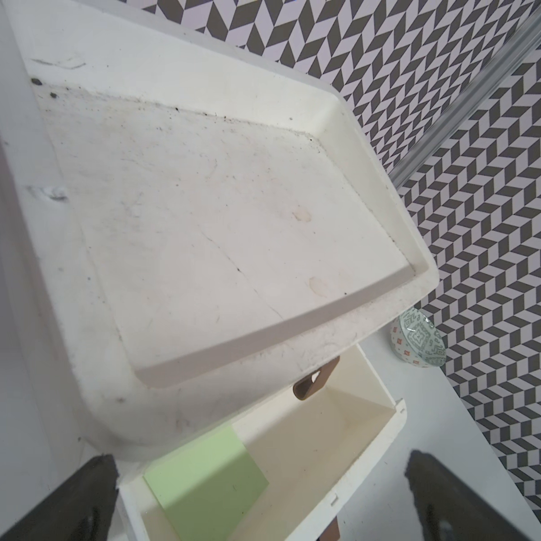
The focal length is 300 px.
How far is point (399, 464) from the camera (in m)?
0.455
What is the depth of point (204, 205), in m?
0.168
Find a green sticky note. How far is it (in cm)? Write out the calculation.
Location: (206, 481)
Opposite edges: (166, 515), (254, 463)
Size in the image = sqrt((254 - 166)^2 + (515 - 463)^2) = 102 px
Physical size: about 7.7 cm
Distance from the camera = focal length * physical size / size in the image = 300 * 7.7 / 102 = 22.6 cm
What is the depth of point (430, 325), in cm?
60.2
